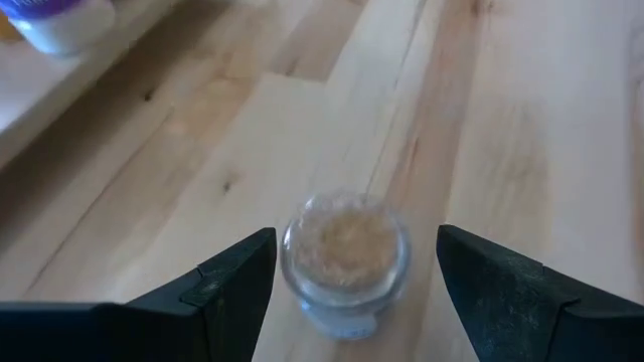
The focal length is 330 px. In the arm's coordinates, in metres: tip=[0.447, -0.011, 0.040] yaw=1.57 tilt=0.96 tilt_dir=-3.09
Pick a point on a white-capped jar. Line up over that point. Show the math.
White-capped jar: at (61, 25)
Where the gripper would land: (354, 281)
Gap right in the image ≈ -0.142 m
Gap up in the image ≈ 0.111 m
Image right, in the arm's axes = (cos(yaw), sin(yaw)) = (cos(1.57), sin(1.57)) = (0.001, 1.000)
Image up, in the arm's axes = (-sin(yaw), cos(yaw)) = (-1.000, 0.001)
Move = gap right * image right + gap up * image up = -0.142 * (0.001, 1.000) + 0.111 * (-1.000, 0.001) = (-0.111, -0.142) m
New position = tip + move = (0.447, -0.011) + (-0.111, -0.142) = (0.336, -0.153) m
Distance to move = sqrt((-0.111)^2 + (-0.142)^2) = 0.180 m
Lined up to begin with (within 0.02 m)? 0.180 >= 0.02, so no
